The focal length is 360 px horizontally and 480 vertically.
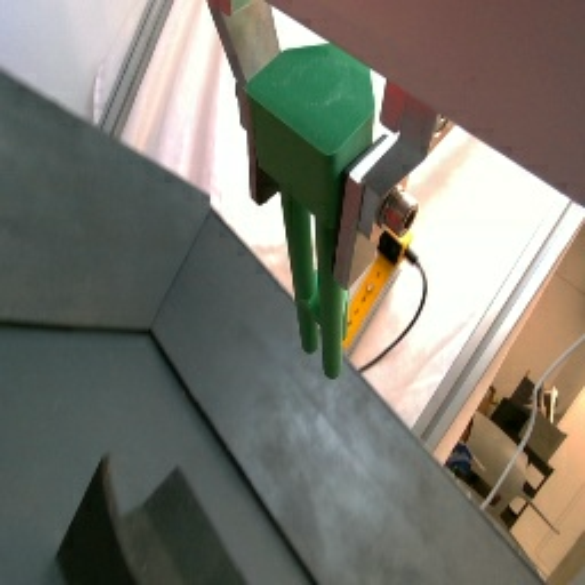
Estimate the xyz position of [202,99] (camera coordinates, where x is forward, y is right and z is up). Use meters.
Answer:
(0.833, -0.195, 0.343)

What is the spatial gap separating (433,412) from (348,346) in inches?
6.08

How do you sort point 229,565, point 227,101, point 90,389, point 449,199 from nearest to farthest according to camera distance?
point 229,565
point 90,389
point 449,199
point 227,101

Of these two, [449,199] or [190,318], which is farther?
[449,199]

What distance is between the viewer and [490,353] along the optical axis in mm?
517

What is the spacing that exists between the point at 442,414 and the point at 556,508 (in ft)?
14.070

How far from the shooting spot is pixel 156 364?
51.0cm

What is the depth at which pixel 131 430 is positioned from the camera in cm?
39.3

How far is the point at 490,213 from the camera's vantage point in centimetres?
57.0

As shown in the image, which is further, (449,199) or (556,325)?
(556,325)

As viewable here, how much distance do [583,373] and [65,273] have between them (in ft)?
17.495

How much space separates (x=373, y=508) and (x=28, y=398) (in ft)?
1.288

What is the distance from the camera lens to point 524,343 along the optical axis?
429.6 centimetres

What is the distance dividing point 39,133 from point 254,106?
41.2 centimetres

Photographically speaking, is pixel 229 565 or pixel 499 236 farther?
pixel 499 236

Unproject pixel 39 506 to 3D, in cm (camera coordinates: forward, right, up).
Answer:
(27.9, -19.3, -12.5)

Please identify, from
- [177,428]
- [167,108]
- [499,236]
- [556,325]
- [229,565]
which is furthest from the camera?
[556,325]

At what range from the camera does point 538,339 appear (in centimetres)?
424.8

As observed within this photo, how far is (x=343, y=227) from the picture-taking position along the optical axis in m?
0.125

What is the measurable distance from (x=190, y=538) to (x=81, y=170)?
0.363 m

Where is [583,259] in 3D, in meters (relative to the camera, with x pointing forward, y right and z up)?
(4.293, 3.612, 0.325)

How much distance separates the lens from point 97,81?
919 mm

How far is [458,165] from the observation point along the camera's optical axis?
1.961ft
